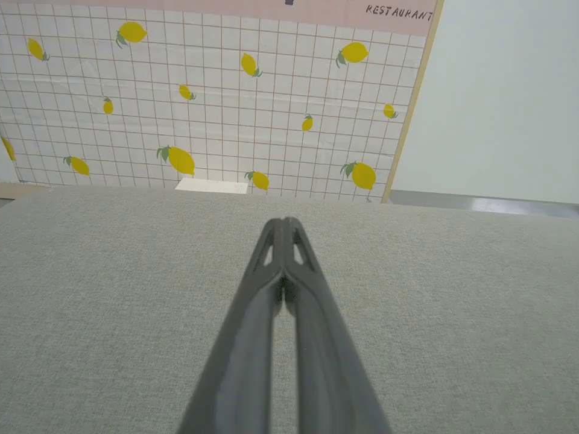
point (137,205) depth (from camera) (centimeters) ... 40.7
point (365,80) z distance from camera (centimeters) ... 83.4
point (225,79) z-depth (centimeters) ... 81.6
